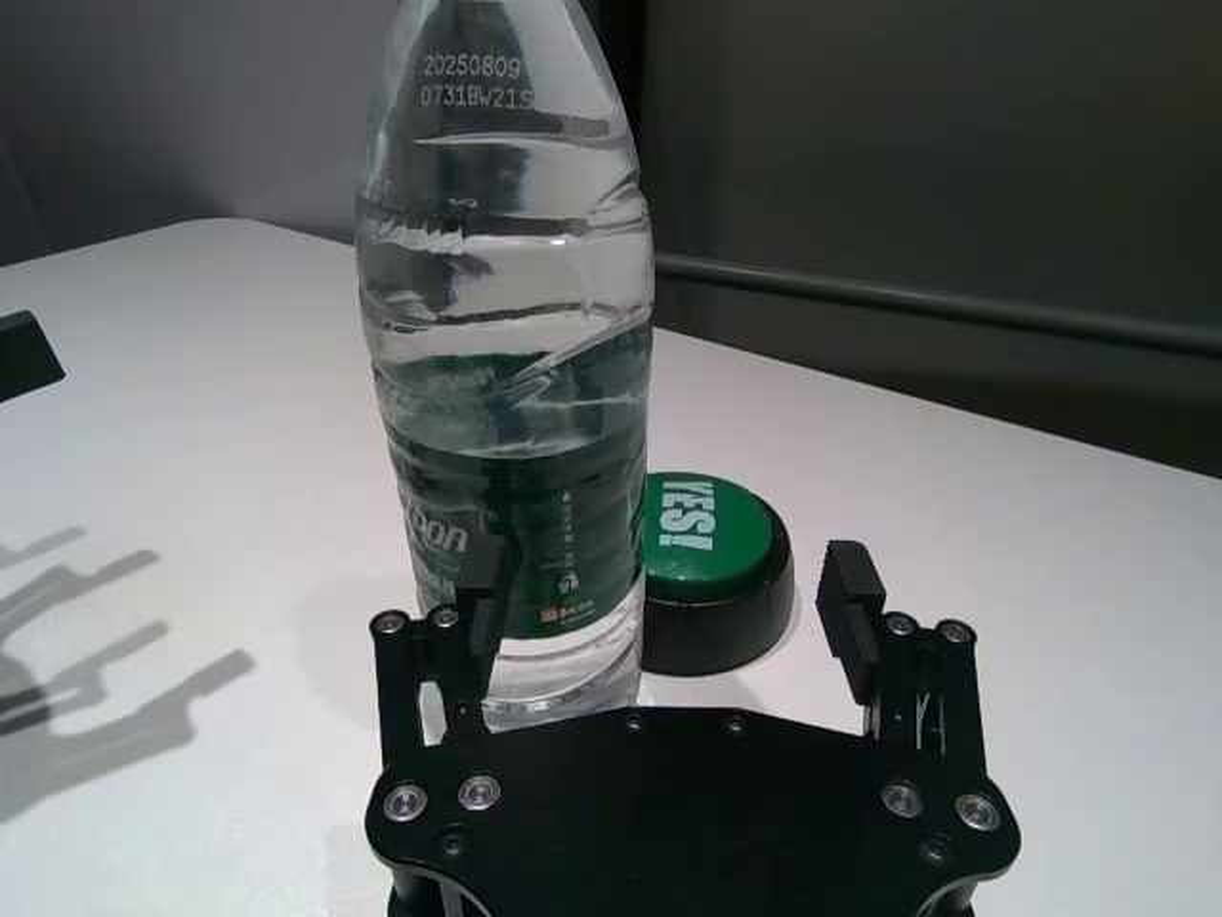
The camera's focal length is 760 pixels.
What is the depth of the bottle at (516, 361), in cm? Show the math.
Real size ≈ 5.5 cm
Edge pixels: (371, 368), (649, 355)
Apparent size = √((649 − 371)² + (368 − 355)²) = 278 px
Depth = focal length × real size / apparent size = 760 × 5.5 / 278 = 15.0 cm
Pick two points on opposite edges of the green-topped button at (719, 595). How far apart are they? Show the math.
Real size ≈ 6.8 cm
Edge pixels: (719, 478), (719, 673)
Apparent size = 673 − 478 = 195 px
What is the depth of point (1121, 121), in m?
0.666
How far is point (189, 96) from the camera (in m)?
0.622
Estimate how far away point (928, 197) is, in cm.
76.3
